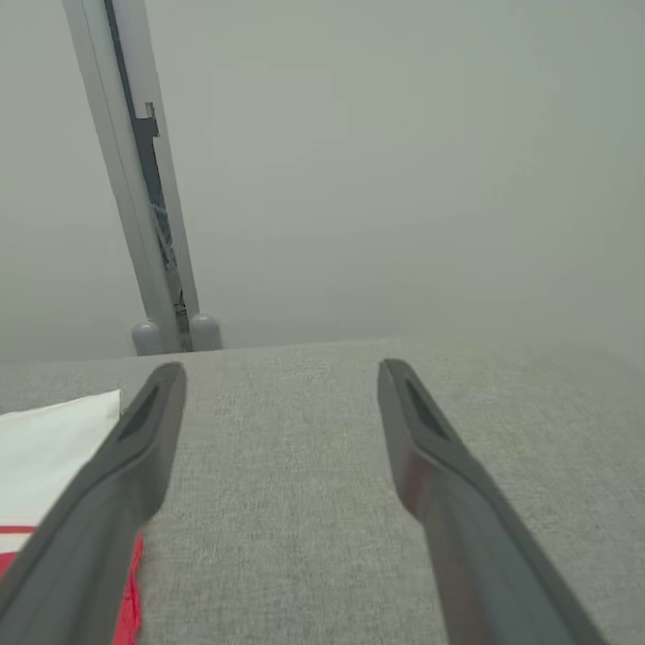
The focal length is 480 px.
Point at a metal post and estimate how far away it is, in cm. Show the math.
Location: (131, 160)
Endpoints: (102, 155), (170, 140)
Size in pixels = sqrt((170 - 102)**2 + (155 - 140)**2) = 70 px
Real size ~ 7.5 cm
Distance from the camera = focal length * real size / size in pixels = 480 * 7.5 / 70 = 51.4 cm
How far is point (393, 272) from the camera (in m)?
0.614
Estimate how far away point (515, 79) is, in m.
0.495
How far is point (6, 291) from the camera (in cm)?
60.2
